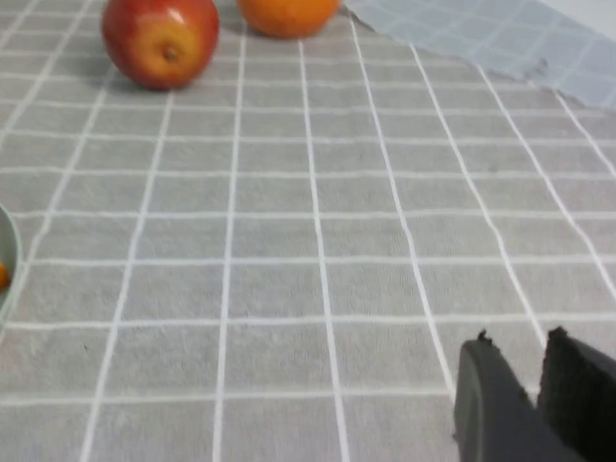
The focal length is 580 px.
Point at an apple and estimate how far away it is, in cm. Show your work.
Position in the image: (160, 33)
Opposite edges: (104, 44), (216, 44)
Span in pixels = 216 - 104 = 112 px
Physical span ≈ 7.5 cm
Distance from the camera = focal length · physical span / span in pixels = 580 · 7.5 / 112 = 38.8 cm
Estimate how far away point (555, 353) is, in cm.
10.1
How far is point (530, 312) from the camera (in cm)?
27.6
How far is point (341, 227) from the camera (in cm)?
31.8
